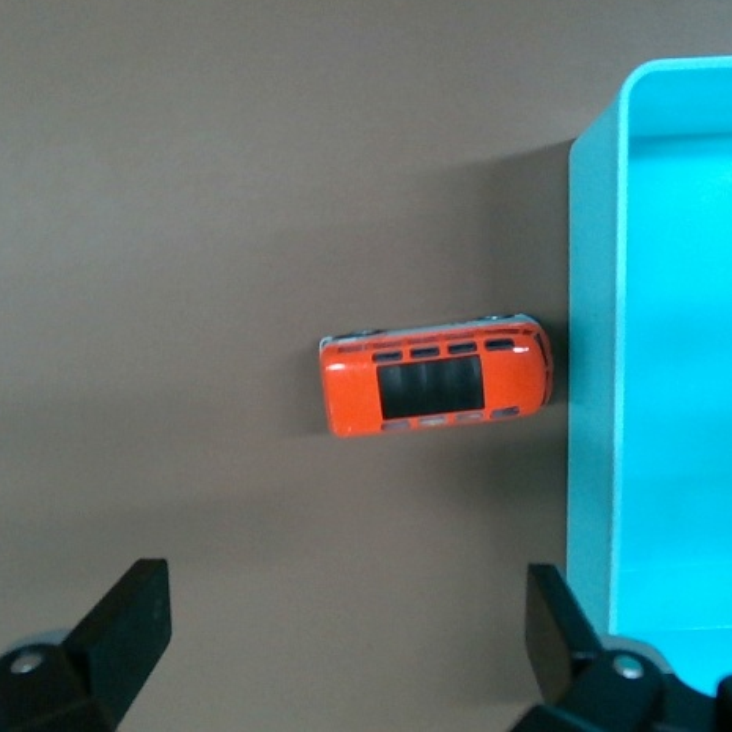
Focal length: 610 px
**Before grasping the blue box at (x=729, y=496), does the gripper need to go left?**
No.

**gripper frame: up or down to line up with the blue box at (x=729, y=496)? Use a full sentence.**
To aim directly at the blue box at (x=729, y=496), the end effector must shift, in its own frame, down.

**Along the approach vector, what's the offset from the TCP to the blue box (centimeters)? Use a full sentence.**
The blue box lies ahead of the gripper tips, along the gripper axis, by 19.5 centimetres.

